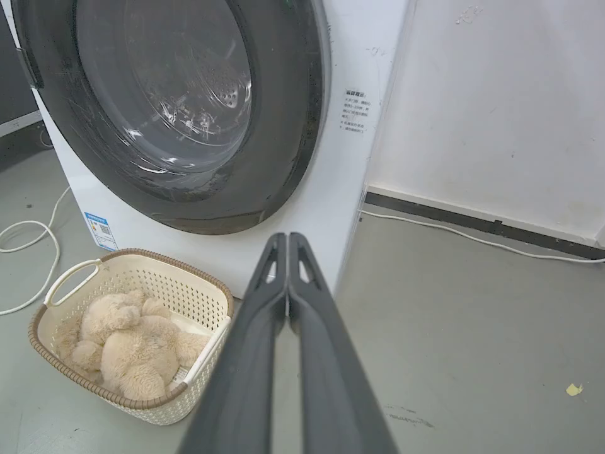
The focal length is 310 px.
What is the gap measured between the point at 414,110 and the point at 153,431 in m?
0.920

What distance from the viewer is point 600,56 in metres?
0.665

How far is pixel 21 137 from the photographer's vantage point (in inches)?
49.06

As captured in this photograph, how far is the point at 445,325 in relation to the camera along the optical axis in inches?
28.41

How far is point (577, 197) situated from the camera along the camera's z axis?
33.43 inches

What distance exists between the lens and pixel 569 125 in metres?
0.760

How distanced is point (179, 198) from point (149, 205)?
75 millimetres

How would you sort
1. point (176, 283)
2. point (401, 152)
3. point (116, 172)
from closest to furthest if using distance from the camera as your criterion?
point (116, 172)
point (176, 283)
point (401, 152)

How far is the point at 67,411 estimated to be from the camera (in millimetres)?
498

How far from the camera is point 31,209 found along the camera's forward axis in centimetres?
90.1

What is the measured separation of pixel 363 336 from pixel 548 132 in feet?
2.203

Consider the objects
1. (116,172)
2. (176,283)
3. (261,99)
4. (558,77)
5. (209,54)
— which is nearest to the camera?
(261,99)

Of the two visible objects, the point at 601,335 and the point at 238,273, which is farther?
the point at 601,335

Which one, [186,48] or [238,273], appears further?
[238,273]

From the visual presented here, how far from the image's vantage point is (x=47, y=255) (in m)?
0.757

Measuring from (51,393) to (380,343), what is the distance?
63.8 cm

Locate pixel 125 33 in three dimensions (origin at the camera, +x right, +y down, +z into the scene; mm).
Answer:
(-261, -288, 432)

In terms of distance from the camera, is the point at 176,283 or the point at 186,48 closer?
the point at 186,48

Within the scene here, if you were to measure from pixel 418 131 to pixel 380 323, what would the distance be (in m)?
0.527

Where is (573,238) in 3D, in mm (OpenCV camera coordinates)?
(765, 33, 906)

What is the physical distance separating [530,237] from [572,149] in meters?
0.274

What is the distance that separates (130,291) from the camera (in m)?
0.619

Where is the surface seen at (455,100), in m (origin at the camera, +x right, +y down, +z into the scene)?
(0.387, -0.320, 0.803)
